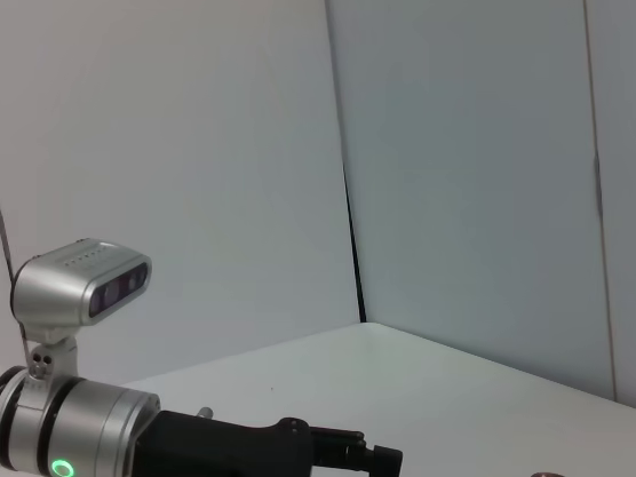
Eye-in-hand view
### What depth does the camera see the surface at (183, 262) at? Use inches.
about 32.0 in

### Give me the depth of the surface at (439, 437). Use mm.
about 545 mm

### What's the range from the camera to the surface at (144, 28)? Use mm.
about 774 mm

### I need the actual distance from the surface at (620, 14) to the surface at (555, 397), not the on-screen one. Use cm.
about 31.6 cm

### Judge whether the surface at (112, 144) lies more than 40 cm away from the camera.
yes

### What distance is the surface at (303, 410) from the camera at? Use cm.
about 64.0 cm

